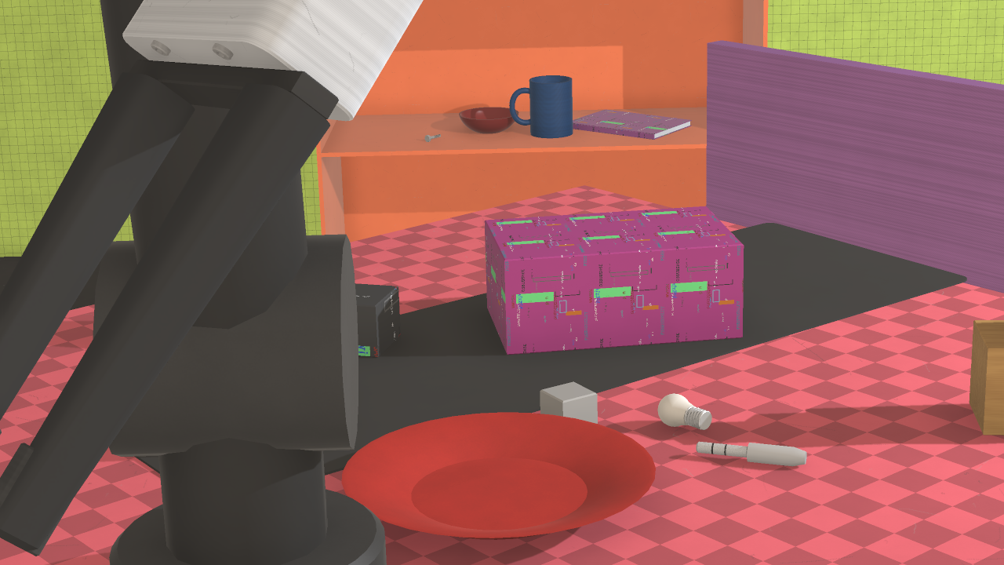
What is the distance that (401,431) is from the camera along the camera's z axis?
41.18 inches

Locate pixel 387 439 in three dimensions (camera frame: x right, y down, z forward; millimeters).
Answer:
(-65, 90, 1036)

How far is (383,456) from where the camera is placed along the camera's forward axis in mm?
1021

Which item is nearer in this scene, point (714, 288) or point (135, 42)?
point (135, 42)

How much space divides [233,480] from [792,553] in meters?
0.289

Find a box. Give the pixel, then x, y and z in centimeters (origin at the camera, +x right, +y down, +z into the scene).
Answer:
(613,279), at (7.4, -0.2, 120.6)

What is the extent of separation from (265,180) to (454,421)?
671mm

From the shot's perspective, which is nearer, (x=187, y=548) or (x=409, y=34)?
(x=187, y=548)

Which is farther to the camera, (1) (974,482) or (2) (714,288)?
(2) (714,288)

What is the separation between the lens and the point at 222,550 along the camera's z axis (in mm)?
838

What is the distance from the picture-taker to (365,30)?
413 mm

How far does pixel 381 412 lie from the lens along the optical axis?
1.118 meters

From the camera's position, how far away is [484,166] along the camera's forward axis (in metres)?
3.361

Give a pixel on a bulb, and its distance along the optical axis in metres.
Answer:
[682,413], 1.073 metres

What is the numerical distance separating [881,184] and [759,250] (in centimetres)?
22.5

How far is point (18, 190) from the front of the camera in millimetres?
4373

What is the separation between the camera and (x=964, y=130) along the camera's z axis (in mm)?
1518

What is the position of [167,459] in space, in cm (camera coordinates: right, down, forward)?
(-15.5, 8.2, 84.0)

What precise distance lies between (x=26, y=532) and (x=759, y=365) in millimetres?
839
